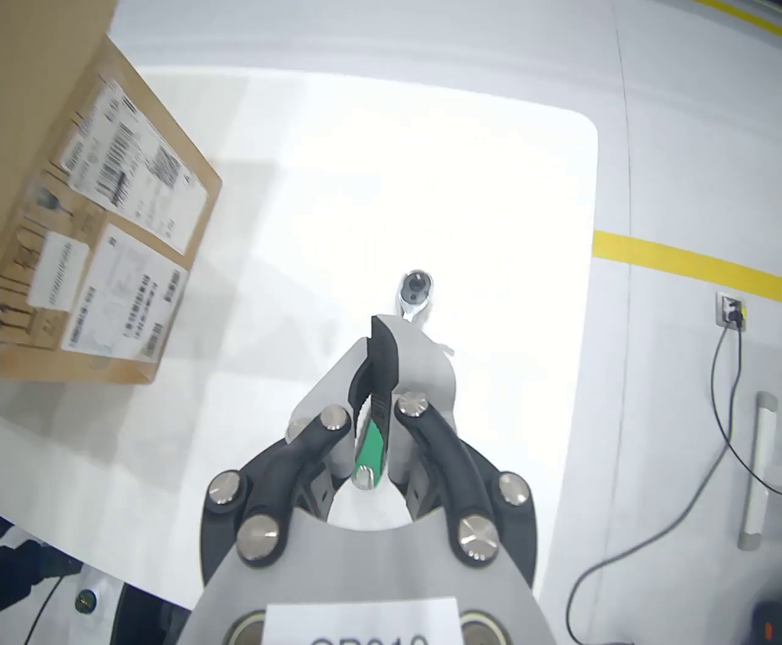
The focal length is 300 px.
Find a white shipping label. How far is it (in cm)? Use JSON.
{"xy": [118, 160], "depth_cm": 19.8}
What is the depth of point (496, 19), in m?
1.179
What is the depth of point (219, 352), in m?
0.290
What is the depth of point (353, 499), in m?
0.260
